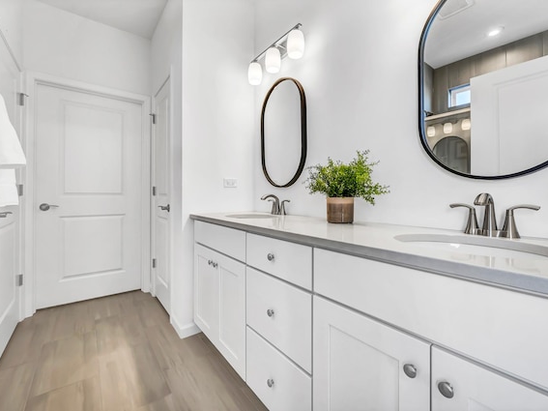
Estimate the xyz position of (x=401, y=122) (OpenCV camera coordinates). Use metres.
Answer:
(0.59, -0.38, 1.24)

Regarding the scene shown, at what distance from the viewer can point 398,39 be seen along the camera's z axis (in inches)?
48.9

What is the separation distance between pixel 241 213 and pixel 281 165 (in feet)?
1.58

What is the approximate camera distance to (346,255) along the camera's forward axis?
83 cm

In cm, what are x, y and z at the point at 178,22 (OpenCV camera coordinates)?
(-71, -136, 199)

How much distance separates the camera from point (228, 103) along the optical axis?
6.97 ft

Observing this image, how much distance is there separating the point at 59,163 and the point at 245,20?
206cm

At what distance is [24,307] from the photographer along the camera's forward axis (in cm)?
219

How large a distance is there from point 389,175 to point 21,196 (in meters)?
2.73

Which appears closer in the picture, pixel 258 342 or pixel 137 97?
pixel 258 342

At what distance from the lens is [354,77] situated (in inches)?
56.6

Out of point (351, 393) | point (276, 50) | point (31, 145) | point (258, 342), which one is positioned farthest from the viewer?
point (31, 145)

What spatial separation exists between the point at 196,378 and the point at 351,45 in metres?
2.01

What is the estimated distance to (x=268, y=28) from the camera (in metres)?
2.10

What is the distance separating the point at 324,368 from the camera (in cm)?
89

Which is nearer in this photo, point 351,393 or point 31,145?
point 351,393

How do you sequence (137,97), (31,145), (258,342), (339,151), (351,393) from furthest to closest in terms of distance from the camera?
(137,97) → (31,145) → (339,151) → (258,342) → (351,393)

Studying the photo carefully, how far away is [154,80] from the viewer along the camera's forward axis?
268 centimetres

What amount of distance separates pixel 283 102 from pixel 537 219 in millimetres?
1540

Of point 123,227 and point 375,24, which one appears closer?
point 375,24

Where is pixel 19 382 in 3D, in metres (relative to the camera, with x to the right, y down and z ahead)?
(-1.38, 0.96, 1.45)

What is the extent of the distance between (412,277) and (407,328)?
0.43 feet

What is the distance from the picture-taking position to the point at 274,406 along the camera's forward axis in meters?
1.12
